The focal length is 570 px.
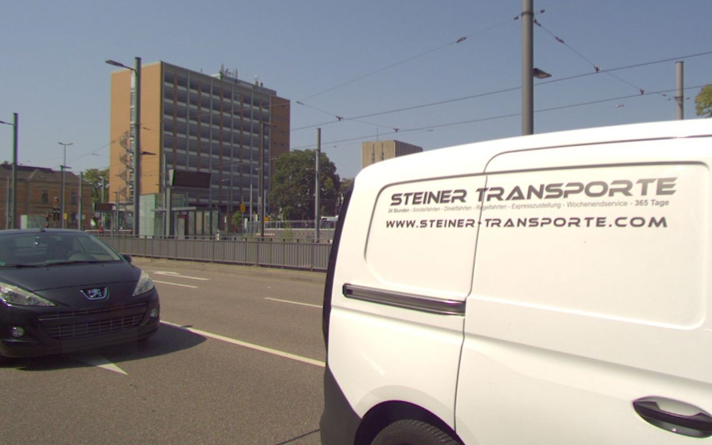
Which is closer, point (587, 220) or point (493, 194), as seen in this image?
point (587, 220)

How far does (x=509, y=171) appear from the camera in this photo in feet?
6.86

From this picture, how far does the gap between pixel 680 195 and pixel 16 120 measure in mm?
46892

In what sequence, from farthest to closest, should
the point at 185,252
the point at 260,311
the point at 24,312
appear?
the point at 185,252, the point at 260,311, the point at 24,312

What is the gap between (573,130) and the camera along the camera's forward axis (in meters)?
1.93

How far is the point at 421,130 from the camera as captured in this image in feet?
8.01

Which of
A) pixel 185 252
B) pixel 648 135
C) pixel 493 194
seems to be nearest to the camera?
pixel 648 135

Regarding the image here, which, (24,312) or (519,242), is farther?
(24,312)

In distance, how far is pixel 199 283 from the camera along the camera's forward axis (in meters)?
16.0

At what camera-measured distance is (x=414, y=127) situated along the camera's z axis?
244 centimetres

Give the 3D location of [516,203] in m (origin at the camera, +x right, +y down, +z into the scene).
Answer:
(0.58, -0.07, 2.01)

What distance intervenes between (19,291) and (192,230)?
130 ft

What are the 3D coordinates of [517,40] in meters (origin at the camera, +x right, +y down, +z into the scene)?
(0.60, -0.66, 2.05)

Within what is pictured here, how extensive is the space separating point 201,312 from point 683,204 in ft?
30.0

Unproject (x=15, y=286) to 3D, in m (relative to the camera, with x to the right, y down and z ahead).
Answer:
(-3.51, 0.64, 6.28)

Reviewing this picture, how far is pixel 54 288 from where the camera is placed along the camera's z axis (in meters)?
6.26

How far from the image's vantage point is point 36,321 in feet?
19.2

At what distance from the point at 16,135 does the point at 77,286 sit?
41.1m

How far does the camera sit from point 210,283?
16.0m

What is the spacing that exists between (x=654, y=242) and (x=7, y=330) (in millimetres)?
6248

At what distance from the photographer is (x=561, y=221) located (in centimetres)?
181

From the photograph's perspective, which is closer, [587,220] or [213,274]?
[587,220]

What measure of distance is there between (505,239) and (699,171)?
0.65m
